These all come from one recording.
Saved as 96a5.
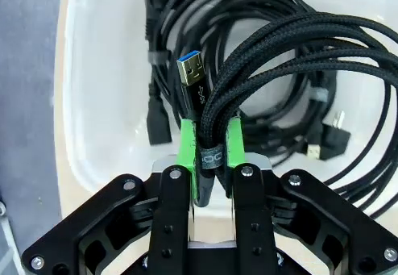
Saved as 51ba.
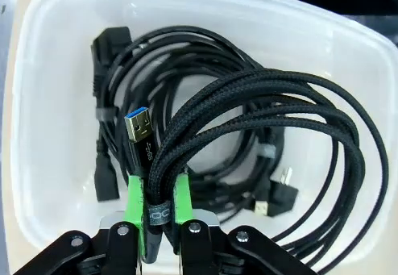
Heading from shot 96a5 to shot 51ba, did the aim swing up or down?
Up
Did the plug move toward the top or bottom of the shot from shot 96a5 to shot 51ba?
Bottom
